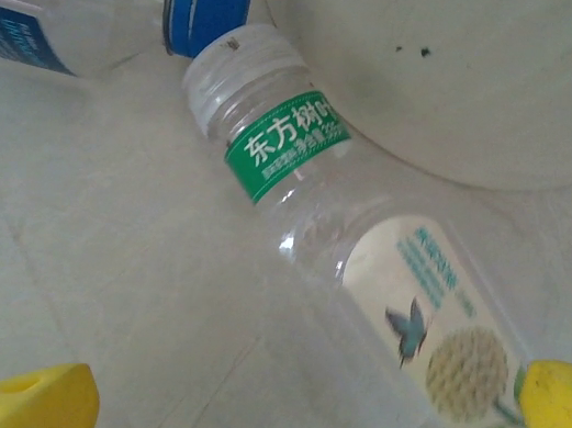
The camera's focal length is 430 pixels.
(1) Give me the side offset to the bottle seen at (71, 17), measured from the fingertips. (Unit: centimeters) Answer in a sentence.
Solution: The TCP must translate sideways to align with the bottle seen at (71, 17), by 7.4 cm left.
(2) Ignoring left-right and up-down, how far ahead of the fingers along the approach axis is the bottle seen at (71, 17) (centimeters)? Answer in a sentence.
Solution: The axial distance from the jaws to the bottle seen at (71, 17) is 8.0 cm.
